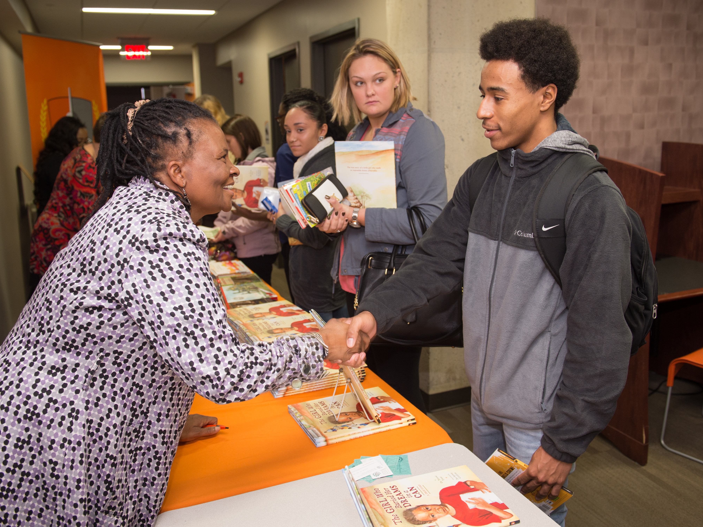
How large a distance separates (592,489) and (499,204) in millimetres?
1871

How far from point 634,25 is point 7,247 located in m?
5.40

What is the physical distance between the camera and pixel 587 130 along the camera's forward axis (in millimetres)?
3359

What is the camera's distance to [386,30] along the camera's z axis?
16.0 feet

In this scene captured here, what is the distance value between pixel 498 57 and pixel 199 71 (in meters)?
11.1

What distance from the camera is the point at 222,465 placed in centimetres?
135

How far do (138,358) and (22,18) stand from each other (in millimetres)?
6893

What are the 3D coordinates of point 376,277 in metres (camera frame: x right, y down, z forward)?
(0.10, 0.06, 2.19)

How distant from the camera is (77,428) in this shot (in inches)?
40.1

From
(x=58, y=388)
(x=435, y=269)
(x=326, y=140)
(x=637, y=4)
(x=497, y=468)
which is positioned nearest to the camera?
(x=58, y=388)

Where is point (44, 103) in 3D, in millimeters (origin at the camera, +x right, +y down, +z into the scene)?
(-3370, -1752, 5829)

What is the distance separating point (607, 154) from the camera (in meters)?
3.51

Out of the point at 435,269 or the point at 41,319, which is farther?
the point at 435,269

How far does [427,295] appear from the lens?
1.65m

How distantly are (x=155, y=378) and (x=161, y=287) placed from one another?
0.74 feet

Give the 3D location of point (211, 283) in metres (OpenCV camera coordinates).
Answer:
(-0.29, 0.04, 1.09)

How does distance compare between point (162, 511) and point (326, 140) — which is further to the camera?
point (326, 140)

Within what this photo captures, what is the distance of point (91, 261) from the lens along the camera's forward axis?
3.42ft

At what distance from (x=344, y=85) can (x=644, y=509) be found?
2364mm

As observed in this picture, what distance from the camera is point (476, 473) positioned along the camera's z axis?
128 cm

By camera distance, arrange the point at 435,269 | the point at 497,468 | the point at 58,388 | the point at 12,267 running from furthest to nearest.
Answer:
1. the point at 12,267
2. the point at 435,269
3. the point at 497,468
4. the point at 58,388

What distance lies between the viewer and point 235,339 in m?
1.11
